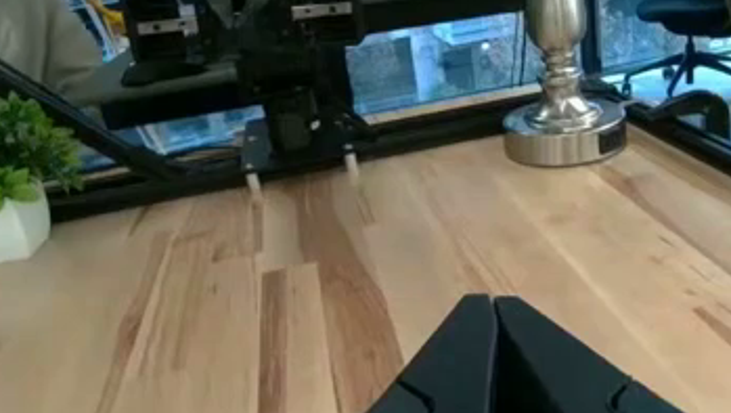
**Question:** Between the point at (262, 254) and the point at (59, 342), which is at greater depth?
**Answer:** the point at (262, 254)

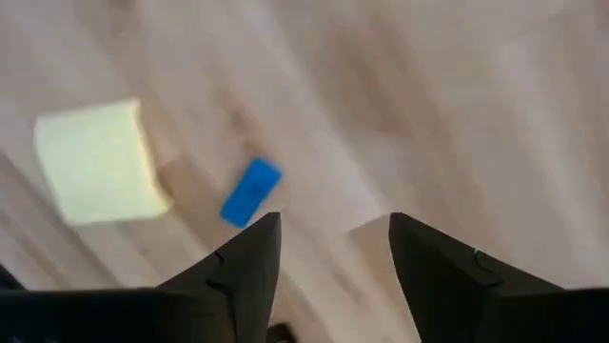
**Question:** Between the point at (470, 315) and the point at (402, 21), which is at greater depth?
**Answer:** the point at (402, 21)

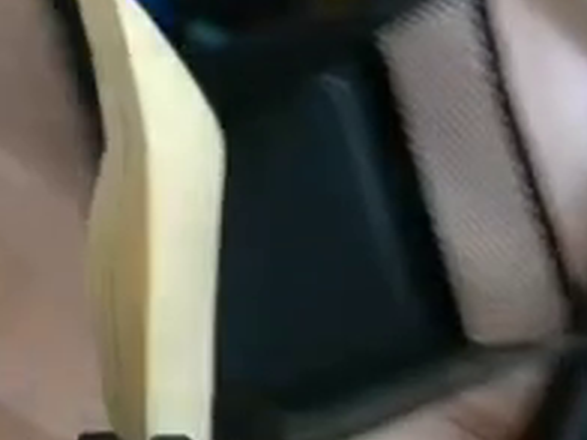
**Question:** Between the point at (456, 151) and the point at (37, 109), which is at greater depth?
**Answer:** the point at (456, 151)

